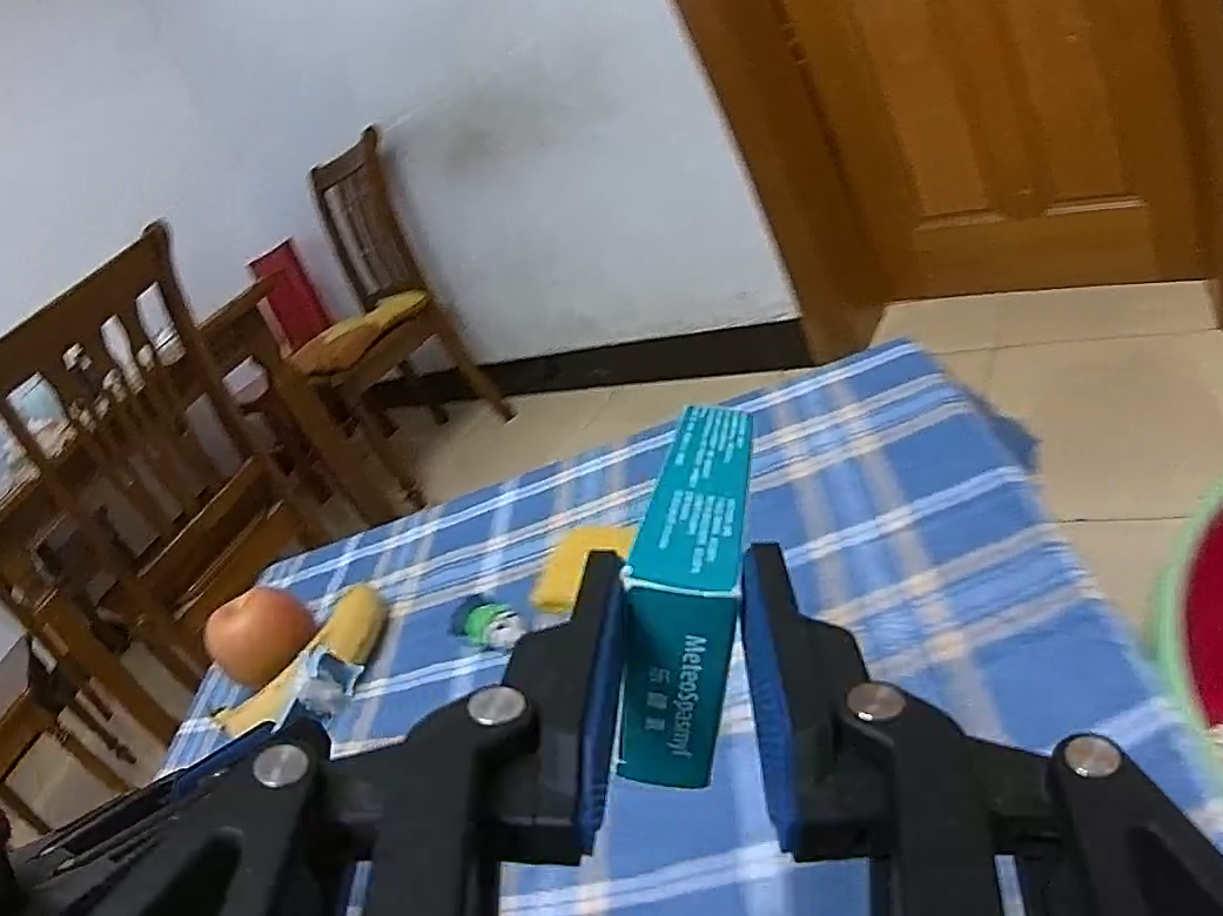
Can you see the teal medicine box?

Yes.

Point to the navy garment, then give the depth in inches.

There isn't a navy garment in this view.

